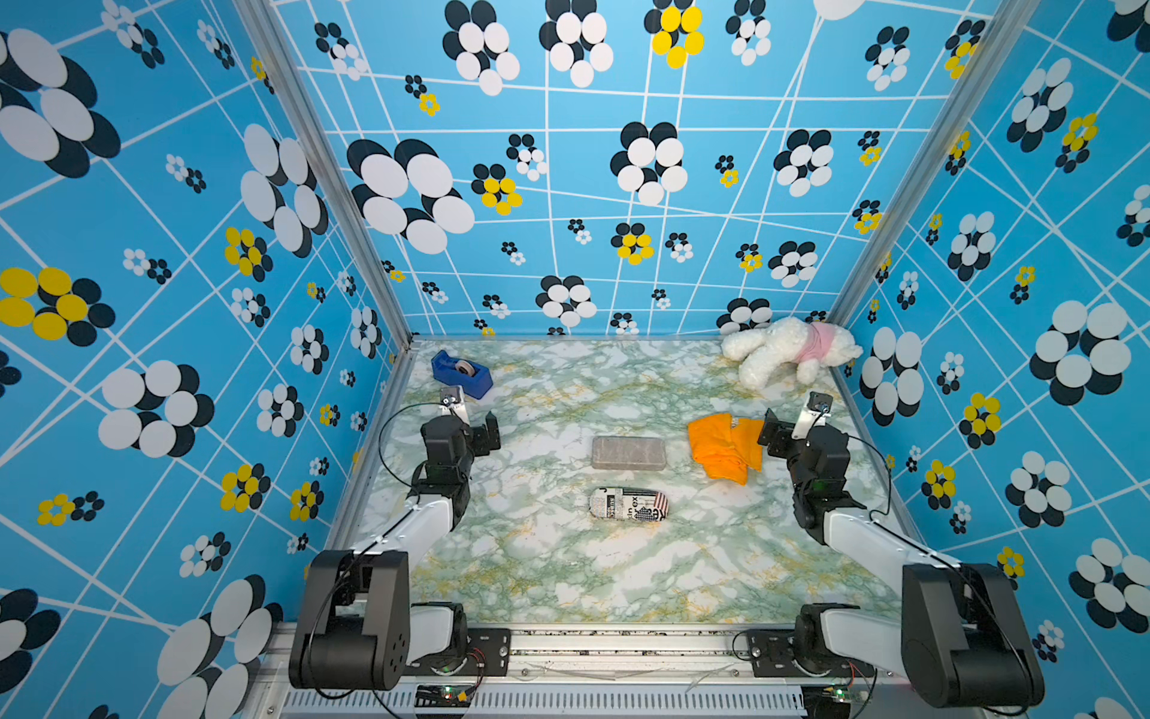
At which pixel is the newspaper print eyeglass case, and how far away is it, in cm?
(613, 503), 88.5 cm
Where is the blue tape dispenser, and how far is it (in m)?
(465, 375), 1.070 m
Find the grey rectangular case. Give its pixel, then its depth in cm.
(632, 453), 96.6 cm
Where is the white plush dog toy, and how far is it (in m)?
(805, 346), 1.083 m
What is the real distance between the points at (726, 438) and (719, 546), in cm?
23.5
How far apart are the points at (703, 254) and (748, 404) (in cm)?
38.4
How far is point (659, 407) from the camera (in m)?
1.082
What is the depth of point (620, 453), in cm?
96.5
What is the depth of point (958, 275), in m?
0.831
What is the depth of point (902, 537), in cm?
53.1
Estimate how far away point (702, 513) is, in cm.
91.5
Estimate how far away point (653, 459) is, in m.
0.952
